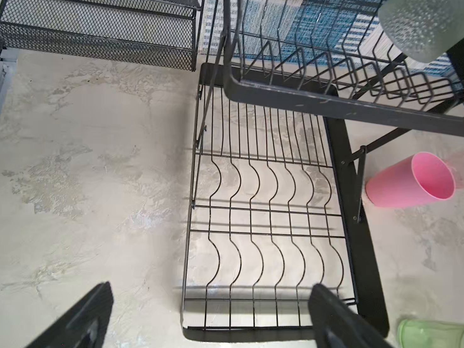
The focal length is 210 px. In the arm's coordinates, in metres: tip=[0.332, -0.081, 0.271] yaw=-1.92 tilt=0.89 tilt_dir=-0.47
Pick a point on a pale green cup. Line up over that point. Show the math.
Pale green cup: pixel (428, 22)
Going straight down, the gripper lands at: (182, 281)
Offset right in the image ≈ 0.194 m
Offset up in the image ≈ 0.197 m
Image right, in the arm's axes = (cos(yaw), sin(yaw)) = (cos(-1.92), sin(-1.92)) = (-0.342, -0.940)
Image up, in the arm's axes = (-sin(yaw), cos(yaw)) = (0.940, -0.342)
Move = offset right * image right + offset up * image up = 0.194 * (-0.342, -0.940) + 0.197 * (0.940, -0.342) = (0.119, -0.250) m
New position = tip + move = (0.332, -0.081) + (0.119, -0.250) = (0.451, -0.331) m
Length of the move = sqrt(0.119^2 + (-0.250)^2) = 0.277 m
Lined up before moving (within 0.02 m)? 0.277 >= 0.02, so no
